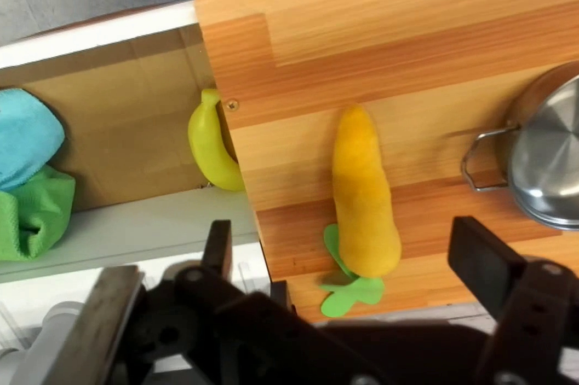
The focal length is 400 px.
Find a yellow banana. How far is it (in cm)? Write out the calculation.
Position in the image: (211, 144)
Endpoints: (199, 104), (223, 189)
Size in pixels = √((223 - 199)² + (189 - 104)²) = 88 px
Actual size ≈ 7.5 cm
Depth = focal length × actual size / size in pixels = 400 × 7.5 / 88 = 34.1 cm
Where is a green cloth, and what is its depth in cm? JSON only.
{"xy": [23, 221], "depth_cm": 30.5}
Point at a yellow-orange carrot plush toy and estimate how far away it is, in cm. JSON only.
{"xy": [367, 194], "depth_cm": 22.9}
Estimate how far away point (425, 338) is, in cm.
8.9
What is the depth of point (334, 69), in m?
0.229
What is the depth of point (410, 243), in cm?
28.2
